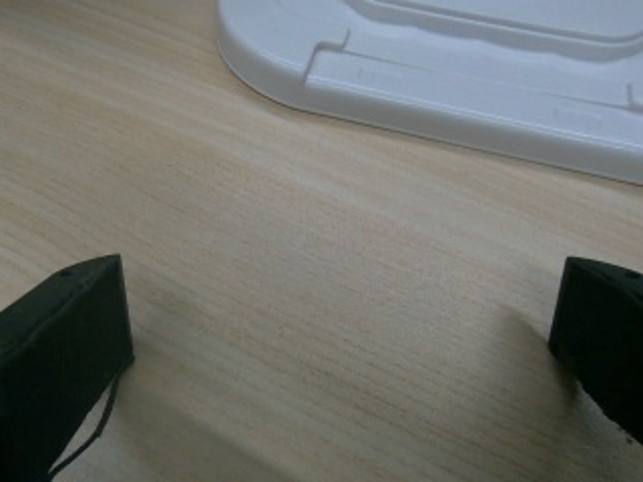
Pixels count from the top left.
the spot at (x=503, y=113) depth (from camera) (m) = 0.118
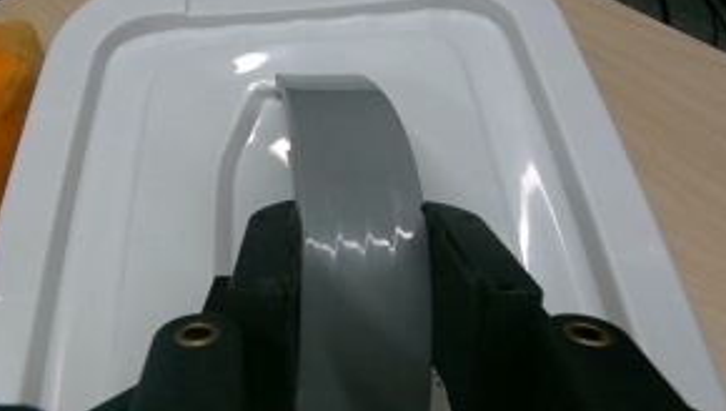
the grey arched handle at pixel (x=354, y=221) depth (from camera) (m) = 0.096
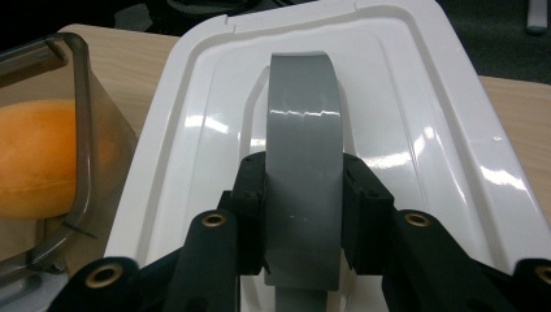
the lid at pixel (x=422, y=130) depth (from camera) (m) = 0.124
